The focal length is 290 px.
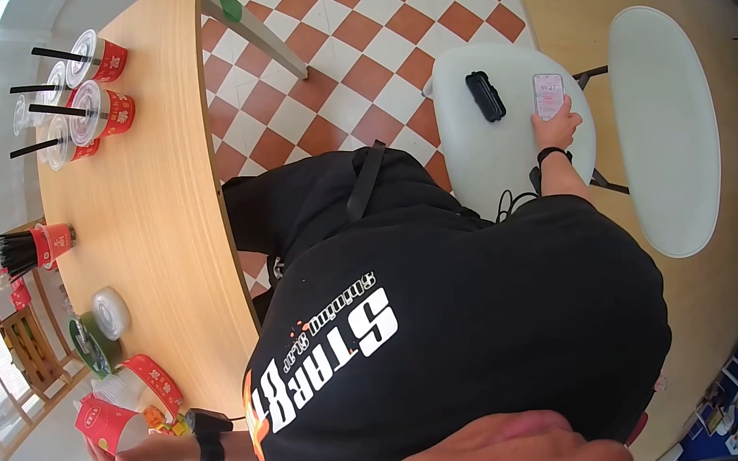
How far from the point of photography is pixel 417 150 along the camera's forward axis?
39.32 inches

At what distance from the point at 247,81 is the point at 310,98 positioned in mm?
273

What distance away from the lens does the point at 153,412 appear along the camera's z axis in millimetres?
487

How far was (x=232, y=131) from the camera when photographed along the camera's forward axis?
1.014m

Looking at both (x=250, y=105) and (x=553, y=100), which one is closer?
(x=553, y=100)

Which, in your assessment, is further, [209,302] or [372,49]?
[372,49]

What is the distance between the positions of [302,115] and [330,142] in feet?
0.483

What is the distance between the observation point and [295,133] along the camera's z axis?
1.009 metres

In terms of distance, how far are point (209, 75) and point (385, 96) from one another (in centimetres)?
71.5

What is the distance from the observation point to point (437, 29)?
86.3cm

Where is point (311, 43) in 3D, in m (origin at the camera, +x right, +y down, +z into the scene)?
(-0.204, -0.689, 0.903)

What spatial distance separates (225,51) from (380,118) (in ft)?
2.290

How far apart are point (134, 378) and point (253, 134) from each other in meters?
0.915

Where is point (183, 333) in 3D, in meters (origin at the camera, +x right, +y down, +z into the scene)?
(-0.323, 0.178, 0.414)

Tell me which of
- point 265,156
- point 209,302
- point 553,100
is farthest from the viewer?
point 265,156

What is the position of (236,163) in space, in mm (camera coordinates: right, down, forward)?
(-513, -266, 1042)

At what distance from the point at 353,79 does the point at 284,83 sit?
0.255m

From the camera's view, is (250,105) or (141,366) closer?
(141,366)

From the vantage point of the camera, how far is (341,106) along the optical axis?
97.4 cm

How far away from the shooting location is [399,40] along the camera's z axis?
89.2 centimetres

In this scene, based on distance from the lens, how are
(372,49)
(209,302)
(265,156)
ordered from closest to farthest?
(209,302) < (372,49) < (265,156)

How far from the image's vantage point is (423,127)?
982 millimetres

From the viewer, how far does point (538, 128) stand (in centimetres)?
51.2
